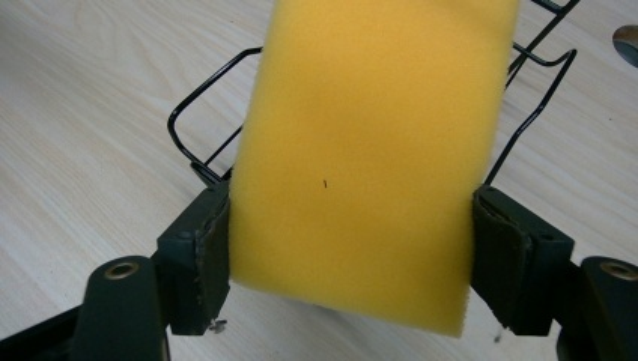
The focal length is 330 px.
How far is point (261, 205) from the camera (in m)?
0.089
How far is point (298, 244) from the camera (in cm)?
8.8
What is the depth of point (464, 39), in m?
0.088
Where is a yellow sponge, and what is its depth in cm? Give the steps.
Location: (366, 145)
Edges: (245, 126), (484, 167)
Size in pixels = sqrt((484 - 245)**2 + (167 - 126)**2) = 242 px
Real size ~ 6.7 cm
Depth = focal length * real size / size in pixels = 330 * 6.7 / 242 = 9.1 cm
